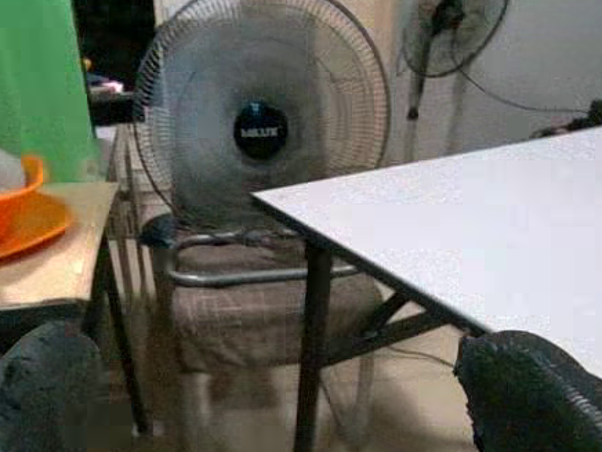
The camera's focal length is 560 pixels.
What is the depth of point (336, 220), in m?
0.569
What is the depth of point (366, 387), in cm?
105.5
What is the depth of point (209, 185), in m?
0.976
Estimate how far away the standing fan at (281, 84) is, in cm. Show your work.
True size ≈ 42.8 cm
Edge pixels: (141, 161), (369, 37)
Size in the image = √((369 − 141)² + (161 − 37)²) = 260 px
Depth = focal length × true size ÷ size in the image = 560 × 42.8 ÷ 260 = 92.2 cm
